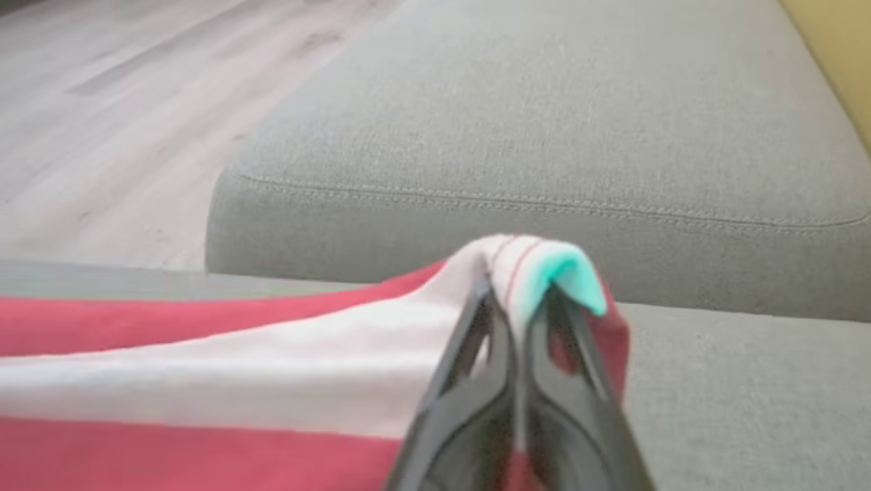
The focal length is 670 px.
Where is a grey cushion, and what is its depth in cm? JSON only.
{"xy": [587, 103], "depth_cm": 57.7}
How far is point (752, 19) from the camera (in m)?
0.826
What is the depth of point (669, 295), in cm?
49.4
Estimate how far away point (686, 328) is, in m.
0.327
